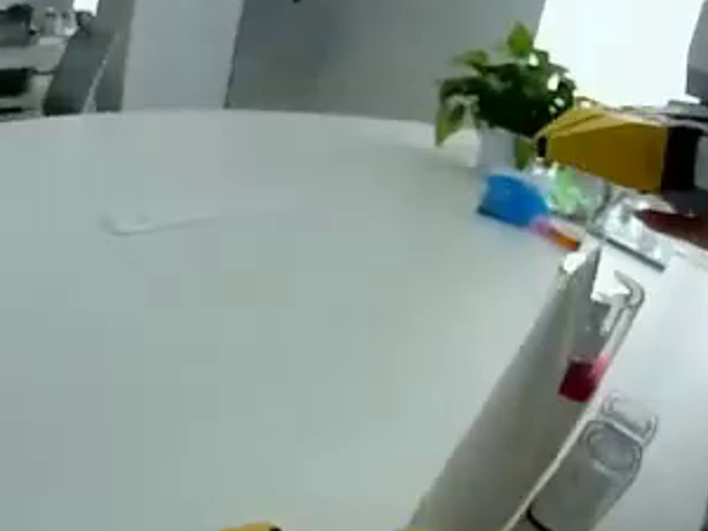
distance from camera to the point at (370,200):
765 millimeters
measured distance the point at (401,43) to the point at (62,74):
1932 millimeters
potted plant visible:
yep
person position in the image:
not in view
